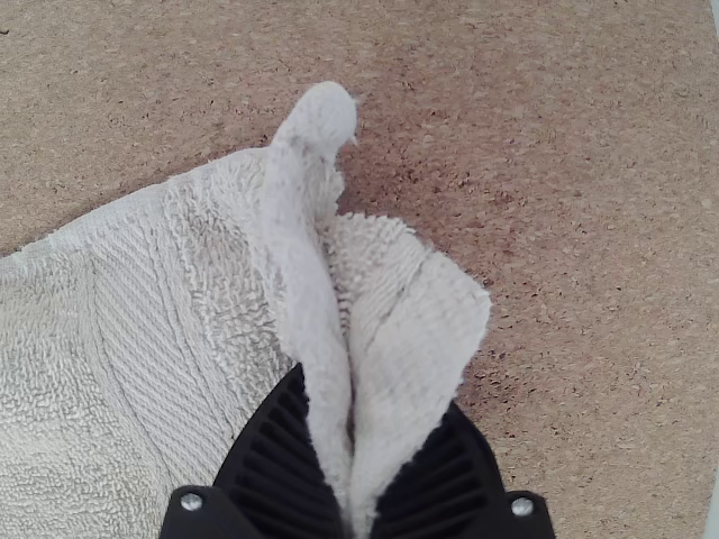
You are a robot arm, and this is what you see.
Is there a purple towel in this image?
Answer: no
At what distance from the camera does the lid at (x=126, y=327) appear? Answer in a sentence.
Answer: I don't see any lid in this image.
